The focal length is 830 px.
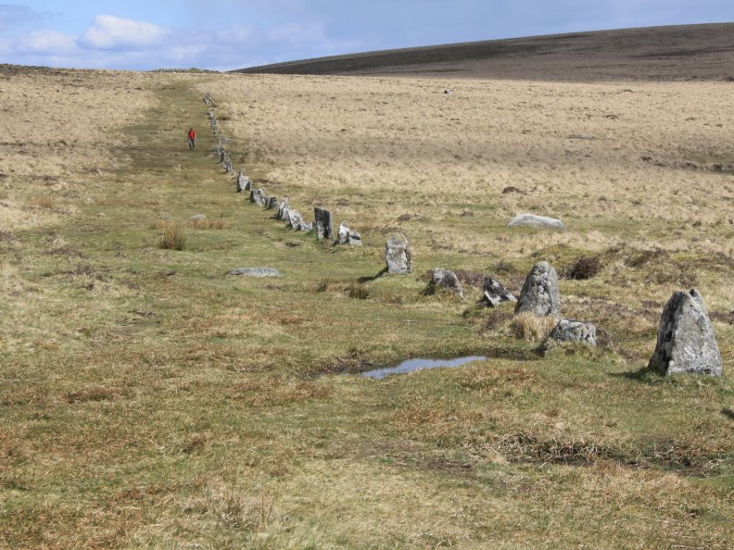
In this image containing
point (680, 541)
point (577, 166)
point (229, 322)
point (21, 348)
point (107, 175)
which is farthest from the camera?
point (577, 166)

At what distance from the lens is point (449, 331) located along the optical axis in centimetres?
2061

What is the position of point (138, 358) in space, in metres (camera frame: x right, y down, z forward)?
(-4.54, 1.67, 16.61)

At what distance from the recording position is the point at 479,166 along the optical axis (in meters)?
62.6

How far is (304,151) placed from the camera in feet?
218

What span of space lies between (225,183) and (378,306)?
2940 centimetres

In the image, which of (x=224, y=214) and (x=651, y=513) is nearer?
(x=651, y=513)

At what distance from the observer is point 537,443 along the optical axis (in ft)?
40.5

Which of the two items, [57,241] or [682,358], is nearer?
[682,358]

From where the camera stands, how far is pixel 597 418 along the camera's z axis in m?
13.2

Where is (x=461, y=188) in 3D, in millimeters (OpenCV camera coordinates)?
(6201, -5656, 54185)

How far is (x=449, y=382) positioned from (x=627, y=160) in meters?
54.7

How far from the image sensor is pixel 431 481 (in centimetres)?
1088

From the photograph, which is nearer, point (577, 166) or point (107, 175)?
point (107, 175)

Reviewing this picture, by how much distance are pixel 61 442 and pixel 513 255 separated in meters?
23.8

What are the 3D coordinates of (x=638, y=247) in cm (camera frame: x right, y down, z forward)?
(1107, -112, 3379)

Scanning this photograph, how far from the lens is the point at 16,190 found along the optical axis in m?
43.9

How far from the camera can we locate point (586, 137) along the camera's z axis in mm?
75986

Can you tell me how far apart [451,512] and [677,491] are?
3015 millimetres

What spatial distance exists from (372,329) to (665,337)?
7344 mm

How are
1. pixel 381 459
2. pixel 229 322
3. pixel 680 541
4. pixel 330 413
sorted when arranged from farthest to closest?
pixel 229 322, pixel 330 413, pixel 381 459, pixel 680 541

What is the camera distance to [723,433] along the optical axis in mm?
12559

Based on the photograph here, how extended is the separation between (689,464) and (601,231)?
2974 cm
